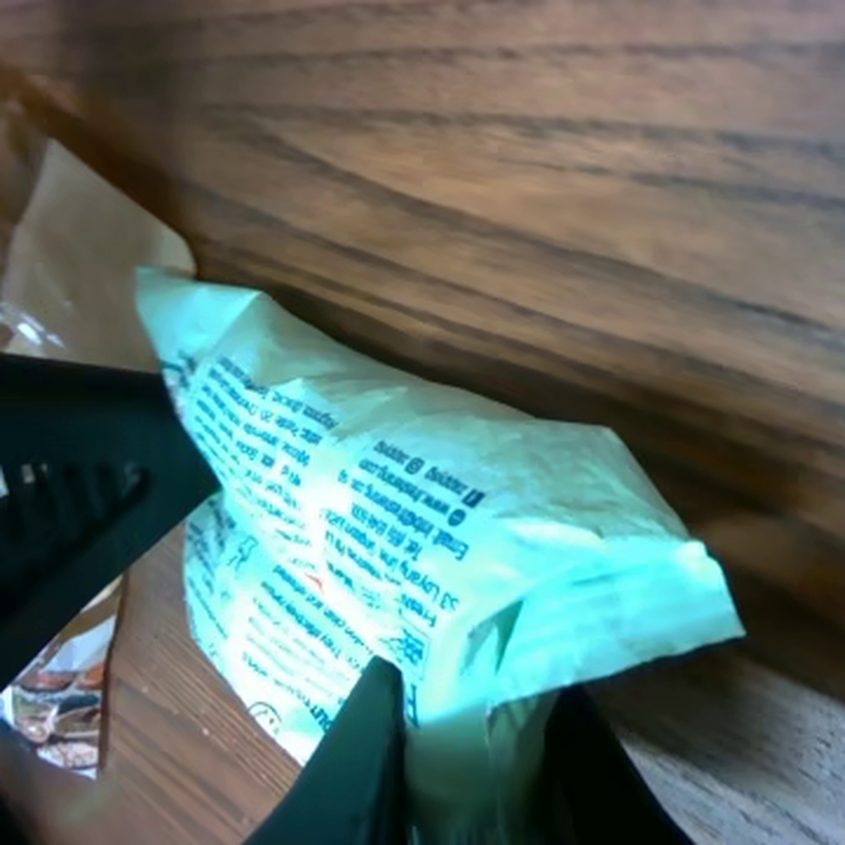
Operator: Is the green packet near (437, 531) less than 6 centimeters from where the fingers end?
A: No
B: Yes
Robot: B
